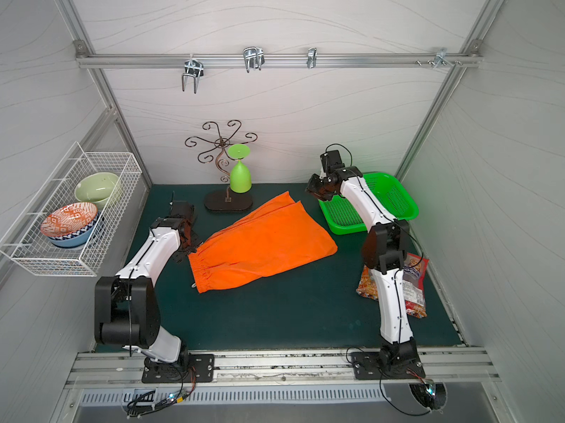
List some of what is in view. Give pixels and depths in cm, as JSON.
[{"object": "dark metal scroll cup stand", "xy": [228, 200], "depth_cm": 115.0}, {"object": "green plastic goblet", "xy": [241, 181], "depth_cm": 94.0}]
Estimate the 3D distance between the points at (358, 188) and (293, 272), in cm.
39.6
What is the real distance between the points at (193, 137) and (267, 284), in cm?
58.4
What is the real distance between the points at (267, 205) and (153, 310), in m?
0.721
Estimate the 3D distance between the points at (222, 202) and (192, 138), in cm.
32.6
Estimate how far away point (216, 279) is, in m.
0.887
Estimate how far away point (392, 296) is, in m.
0.649
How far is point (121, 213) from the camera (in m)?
0.709
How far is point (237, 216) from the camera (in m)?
1.109
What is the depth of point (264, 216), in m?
1.079
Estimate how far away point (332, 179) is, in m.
0.773
